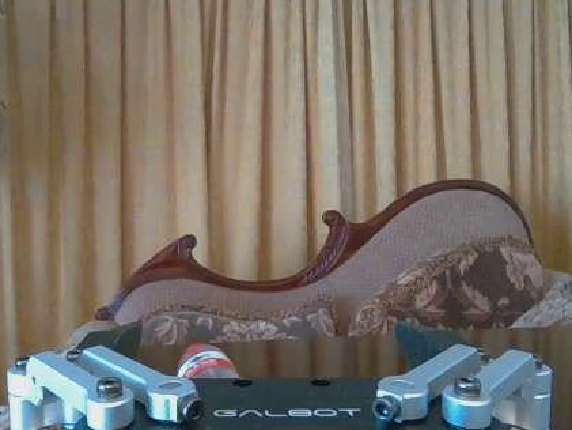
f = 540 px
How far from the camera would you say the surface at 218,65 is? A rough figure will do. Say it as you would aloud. Two hundred fifty-three centimetres
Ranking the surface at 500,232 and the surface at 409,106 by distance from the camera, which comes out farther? The surface at 409,106
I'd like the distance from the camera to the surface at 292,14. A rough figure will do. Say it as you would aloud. Two hundred fifty-eight centimetres
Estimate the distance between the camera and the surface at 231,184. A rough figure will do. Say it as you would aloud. Two hundred fifty-eight centimetres
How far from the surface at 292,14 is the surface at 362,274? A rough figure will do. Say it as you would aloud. One hundred thirty-two centimetres
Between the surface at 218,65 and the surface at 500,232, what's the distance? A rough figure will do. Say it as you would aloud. One hundred forty-four centimetres
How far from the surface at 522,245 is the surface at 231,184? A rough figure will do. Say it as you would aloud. One hundred twenty-eight centimetres
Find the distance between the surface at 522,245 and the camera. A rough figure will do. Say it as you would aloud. One hundred ninety-five centimetres
